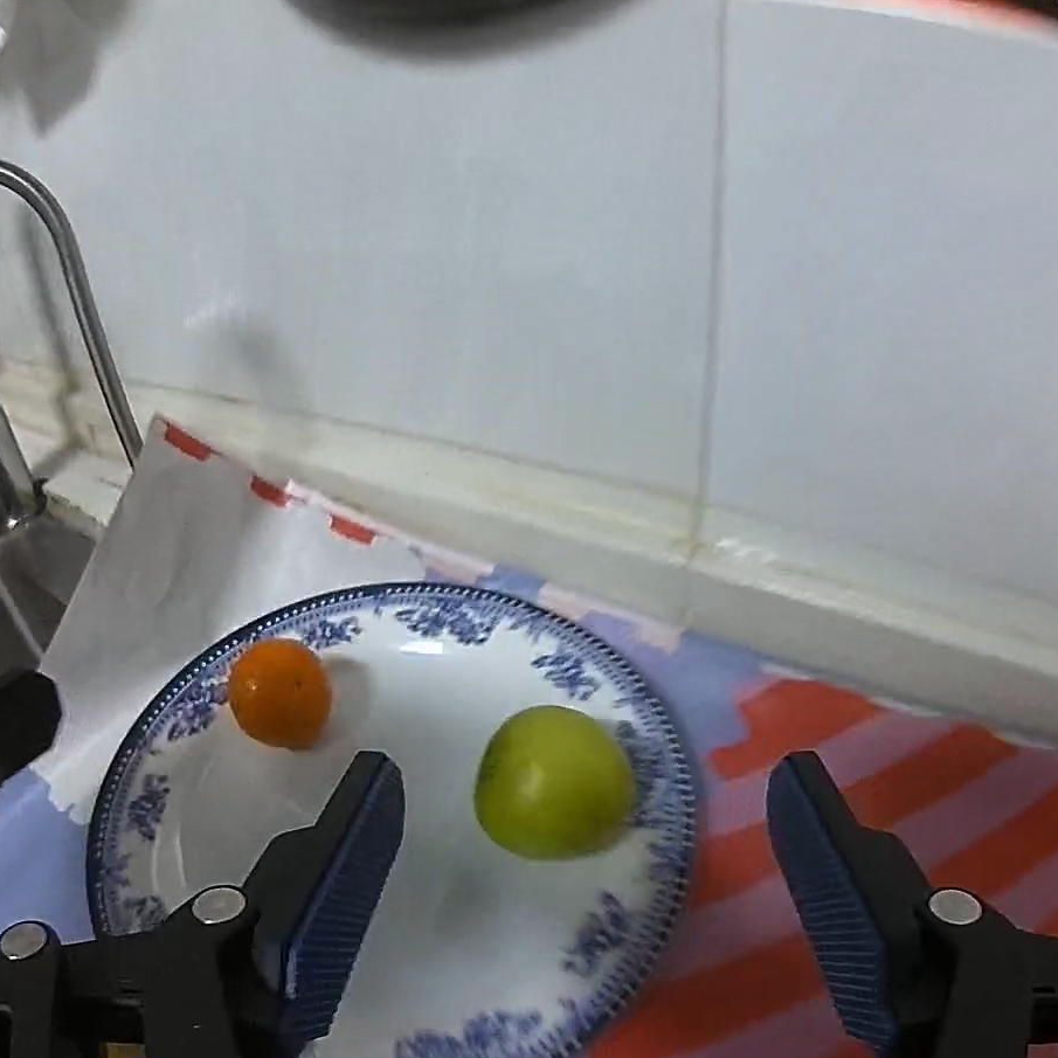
(1) Tap the orange near (279, 680) on its left side, camera view. Does the orange near (279, 680) end up closer or farther, relative to the green apple?
Solution: Closer.
(2) Counting objects from the left edge of the photo, would the orange near (279, 680) be counted before the green apple?
Solution: Yes.
